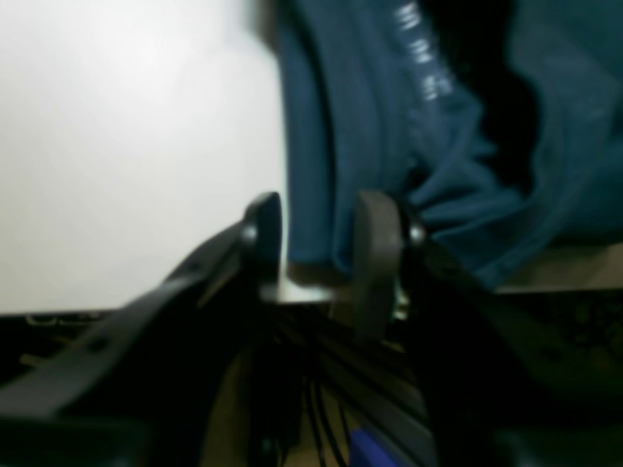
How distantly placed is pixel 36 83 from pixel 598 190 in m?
0.211

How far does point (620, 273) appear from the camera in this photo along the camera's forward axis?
0.643 ft

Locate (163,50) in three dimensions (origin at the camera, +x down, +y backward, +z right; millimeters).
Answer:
(-67, -131, -54)

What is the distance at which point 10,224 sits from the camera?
11.4 centimetres

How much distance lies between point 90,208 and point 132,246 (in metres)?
0.018

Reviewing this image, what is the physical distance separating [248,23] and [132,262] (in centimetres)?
10.2

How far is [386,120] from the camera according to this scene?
13.1cm

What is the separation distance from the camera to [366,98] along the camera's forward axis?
0.430 ft

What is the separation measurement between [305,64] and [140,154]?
69mm

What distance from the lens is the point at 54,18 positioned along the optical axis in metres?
0.121

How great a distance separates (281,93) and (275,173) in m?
0.033

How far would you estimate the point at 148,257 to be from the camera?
12.4 centimetres

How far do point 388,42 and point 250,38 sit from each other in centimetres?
5.4

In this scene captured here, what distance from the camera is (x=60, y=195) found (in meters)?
0.118

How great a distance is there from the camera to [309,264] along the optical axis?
0.457 feet

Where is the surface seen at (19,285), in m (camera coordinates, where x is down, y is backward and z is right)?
(0.016, -0.113, -0.092)

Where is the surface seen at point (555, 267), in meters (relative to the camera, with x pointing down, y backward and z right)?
(0.018, -0.180, 0.128)

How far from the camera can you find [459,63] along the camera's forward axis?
5.41 inches
